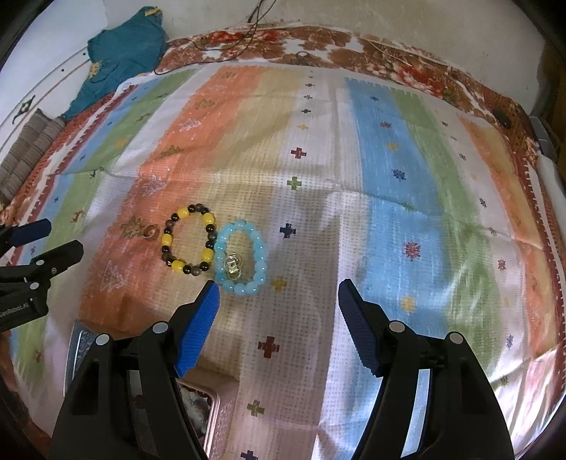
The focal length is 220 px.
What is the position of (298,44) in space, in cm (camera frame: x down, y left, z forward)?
(-59.0, -5.0, 49.5)

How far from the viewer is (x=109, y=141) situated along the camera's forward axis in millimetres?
309

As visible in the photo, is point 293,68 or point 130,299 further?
point 293,68

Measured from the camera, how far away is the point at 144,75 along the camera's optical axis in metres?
0.467

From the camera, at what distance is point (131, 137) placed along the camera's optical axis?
30.4cm

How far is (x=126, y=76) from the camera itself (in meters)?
0.450

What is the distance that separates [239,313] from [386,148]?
297mm

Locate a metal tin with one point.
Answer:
(79, 345)

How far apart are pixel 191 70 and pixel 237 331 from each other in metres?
0.619

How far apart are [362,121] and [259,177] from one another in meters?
0.213

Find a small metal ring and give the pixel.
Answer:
(151,232)

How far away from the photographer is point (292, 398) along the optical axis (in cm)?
13.6

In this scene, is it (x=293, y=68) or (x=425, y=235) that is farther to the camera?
(x=293, y=68)

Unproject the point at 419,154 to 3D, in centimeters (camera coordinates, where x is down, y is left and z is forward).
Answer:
(-12.3, -22.0, 28.5)

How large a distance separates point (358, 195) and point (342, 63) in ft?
1.654

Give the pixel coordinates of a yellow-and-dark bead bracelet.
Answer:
(188, 241)

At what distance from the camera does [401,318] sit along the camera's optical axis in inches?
6.89

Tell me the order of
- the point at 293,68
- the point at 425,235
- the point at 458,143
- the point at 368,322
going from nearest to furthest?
the point at 368,322 → the point at 425,235 → the point at 458,143 → the point at 293,68

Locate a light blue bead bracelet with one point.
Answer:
(241, 262)

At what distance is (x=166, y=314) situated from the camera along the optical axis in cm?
17.8

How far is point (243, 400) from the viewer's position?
140mm
